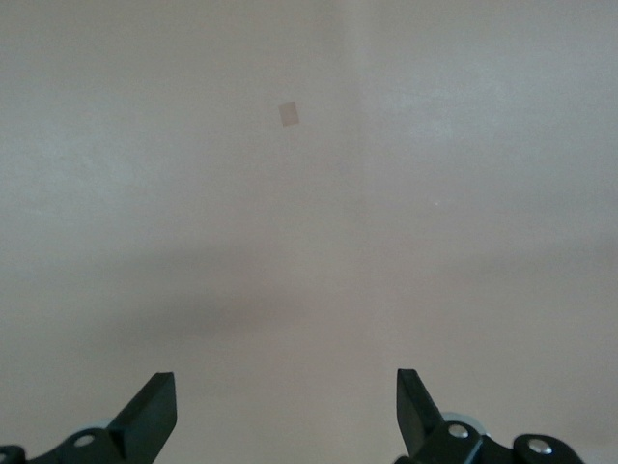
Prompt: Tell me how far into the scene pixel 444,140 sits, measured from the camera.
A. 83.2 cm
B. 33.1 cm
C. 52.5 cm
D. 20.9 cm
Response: C

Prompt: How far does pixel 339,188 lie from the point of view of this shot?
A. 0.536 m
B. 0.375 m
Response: A

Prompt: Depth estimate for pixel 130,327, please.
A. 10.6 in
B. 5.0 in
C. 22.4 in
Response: C

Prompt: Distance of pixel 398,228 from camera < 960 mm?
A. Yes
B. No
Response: A

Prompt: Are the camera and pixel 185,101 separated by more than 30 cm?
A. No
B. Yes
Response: B

